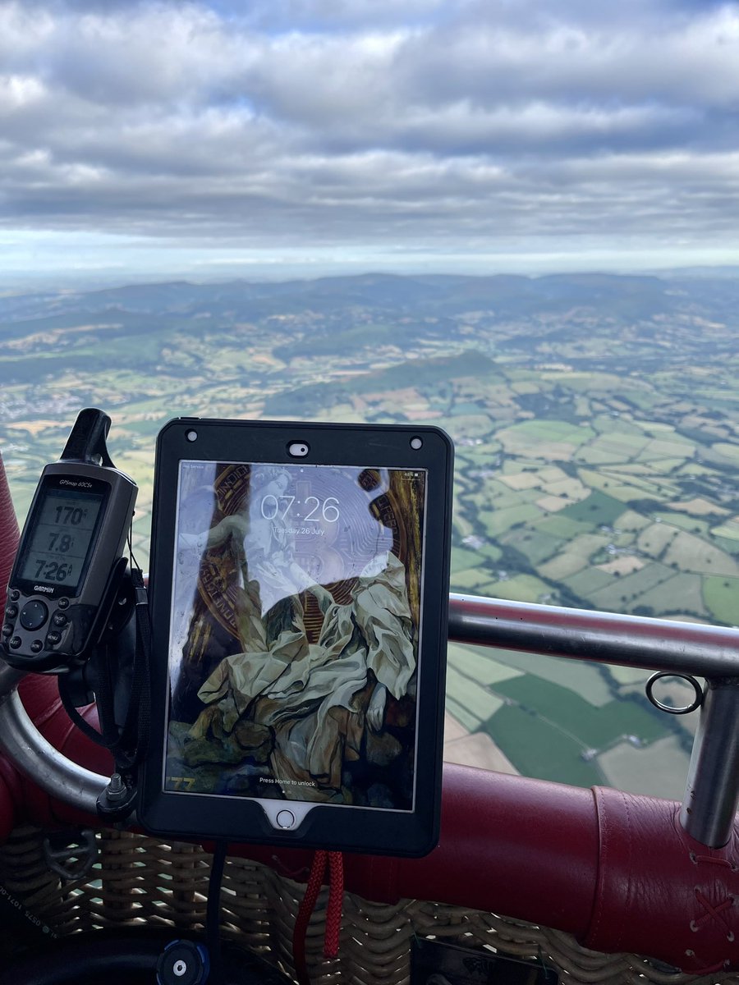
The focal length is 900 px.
From the viewpoint of this photo, the gps antenna at (89, 439) is 20 inches away.
The picture puts the spot at pixel (314, 711) at a depth of 19 inches.
The segment joining the gps antenna at (89, 439) and the spot at pixel (347, 499) has a length of 6 inches.
Relative to the camera, the spot at pixel (199, 795) sits at a depth of 19 inches.
The scene depth at the spot at pixel (347, 499) is 19 inches.
The camera sees the spot at pixel (336, 581) at a depth of 19 inches.
